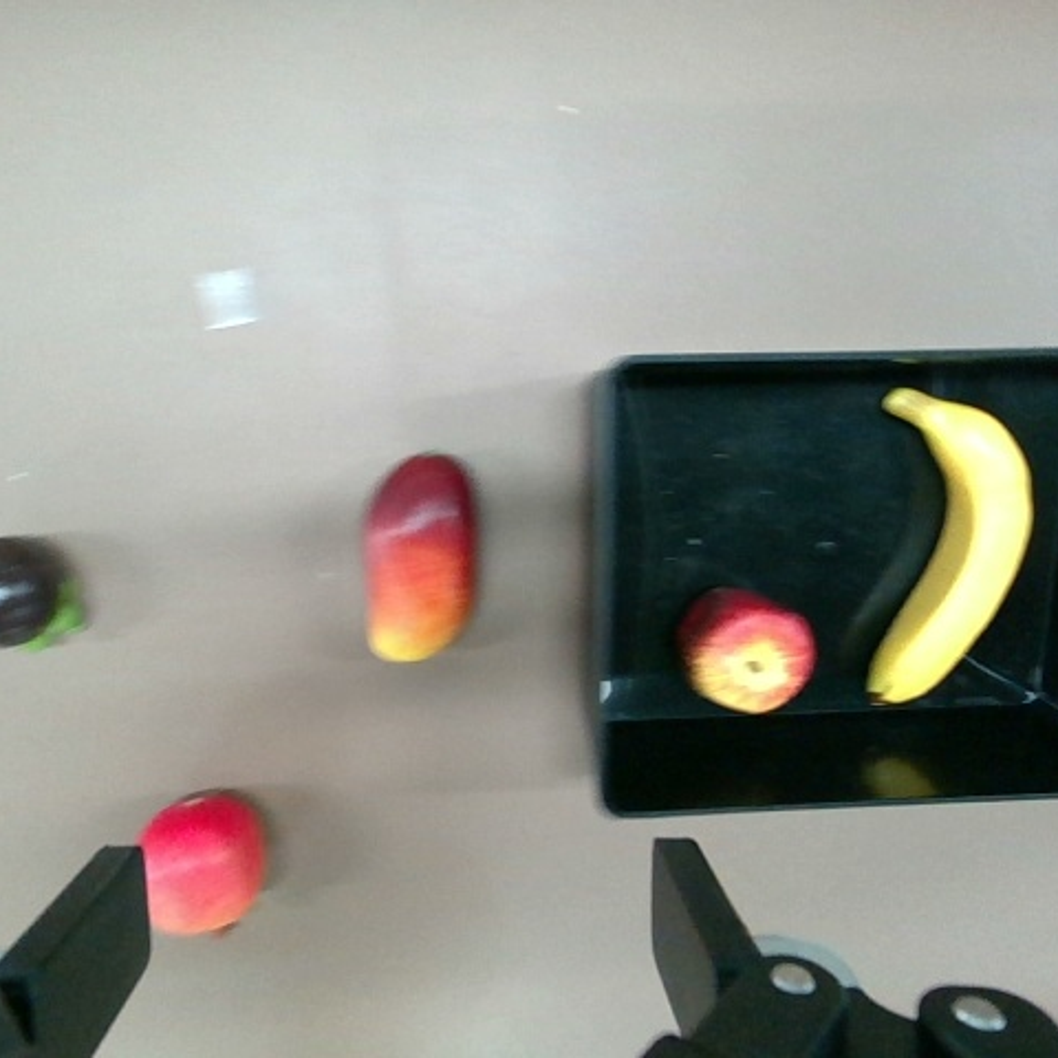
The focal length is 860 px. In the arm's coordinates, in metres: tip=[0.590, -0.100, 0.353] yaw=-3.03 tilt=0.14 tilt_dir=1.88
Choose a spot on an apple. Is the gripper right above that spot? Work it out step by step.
Apple: at (748, 649)
Going straight down, the gripper lands at: (423, 531)
Error right in the image ≈ 0.178 m
Error up in the image ≈ -0.070 m
Image right, in the arm's axes = (cos(yaw), sin(yaw)) = (cos(-3.03), sin(-3.03)) = (-0.994, -0.111)
Image up, in the arm's axes = (-sin(yaw), cos(yaw)) = (0.111, -0.994)
Move = error right × image right + error up × image up = 0.178 × (-0.994, -0.111) + (-0.070) × (0.111, -0.994) = (-0.185, 0.050) m
Goal = tip + move = (0.590, -0.100) + (-0.185, 0.050) = (0.405, -0.050) m
Distance to move = √((-0.185)² + 0.050²) = 0.192 m
Lined up (within 0.02 m)? 0.192 ≥ 0.02, so no
